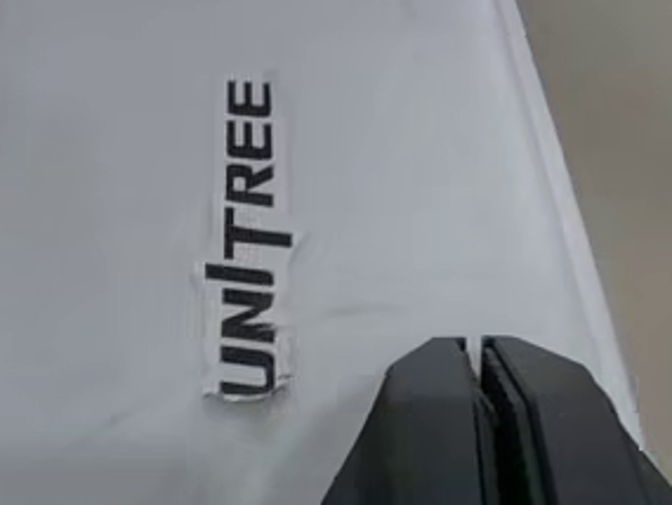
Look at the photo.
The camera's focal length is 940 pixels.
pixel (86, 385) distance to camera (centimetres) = 11.1
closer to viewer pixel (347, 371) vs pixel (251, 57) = pixel (347, 371)
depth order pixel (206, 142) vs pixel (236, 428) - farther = pixel (206, 142)
